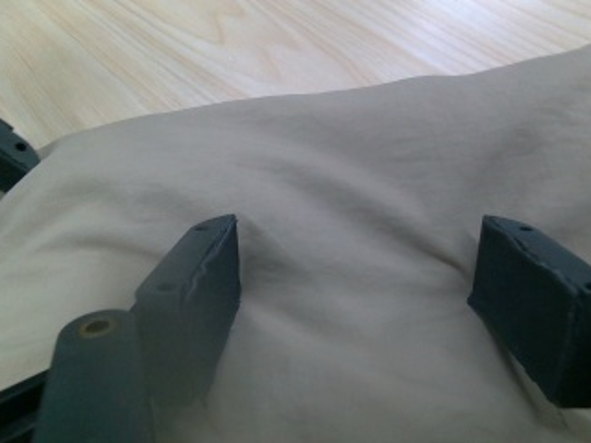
Looking at the spot at (569, 213) and the spot at (554, 34), what sits nearer the lens is the spot at (569, 213).
From the lens, the spot at (316, 309) is about 11 cm away.
The depth of the spot at (54, 100) is 19 cm.
As the crow flies, the spot at (540, 288) to the spot at (246, 37) is 17 cm.
Of the spot at (540, 288) and the spot at (15, 220), the one nearer the lens is the spot at (540, 288).
Measured from the camera, the spot at (246, 37) is 19 cm away.
Measured in 3D, the distance from the spot at (569, 213) to the spot at (15, 220) is 18 cm.
The actual distance between the spot at (554, 34) and the spot at (316, 309) is close to 18 cm.
